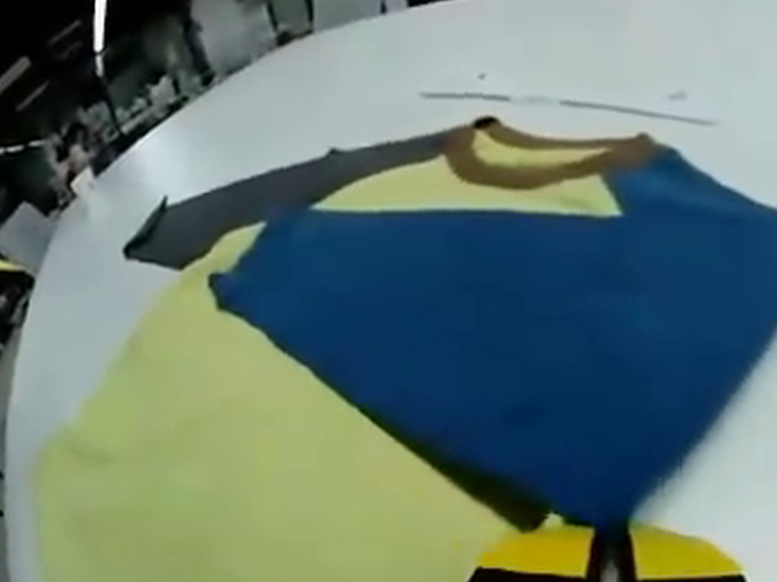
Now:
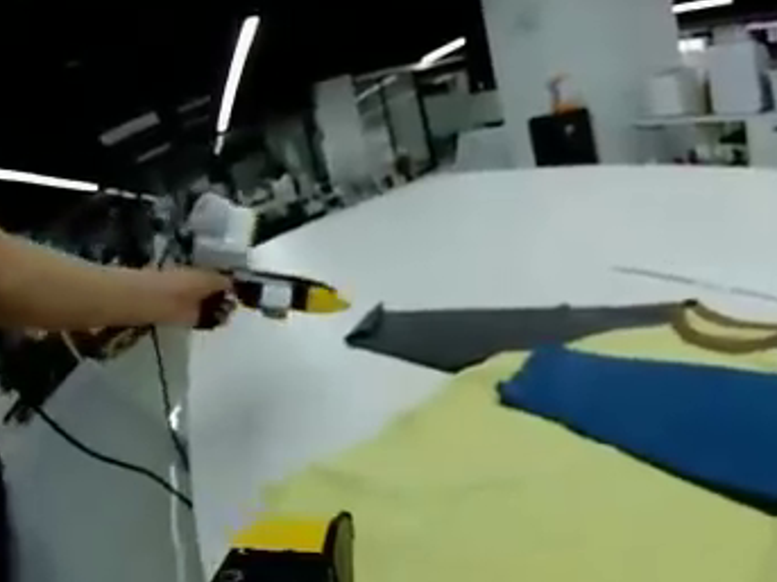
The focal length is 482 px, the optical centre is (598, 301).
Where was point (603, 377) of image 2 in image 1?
[335, 245]
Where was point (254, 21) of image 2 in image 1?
out of view
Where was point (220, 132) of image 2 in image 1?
[98, 52]
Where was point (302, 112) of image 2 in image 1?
[178, 9]
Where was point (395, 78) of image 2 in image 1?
out of view
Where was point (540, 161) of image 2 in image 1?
[406, 8]
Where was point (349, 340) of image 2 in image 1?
[127, 253]
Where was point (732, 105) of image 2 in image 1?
out of view
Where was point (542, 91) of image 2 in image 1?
out of view
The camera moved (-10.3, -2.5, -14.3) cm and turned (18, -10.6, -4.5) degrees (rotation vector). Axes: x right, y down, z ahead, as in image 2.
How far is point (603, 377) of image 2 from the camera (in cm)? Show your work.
In image 1: (335, 245)
Lens distortion: too large to triangulate
Estimated depth ≈ 39.7 cm
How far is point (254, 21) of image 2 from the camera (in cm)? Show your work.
In image 1: out of view, so can't triangulate
Estimated depth ≈ 307.6 cm
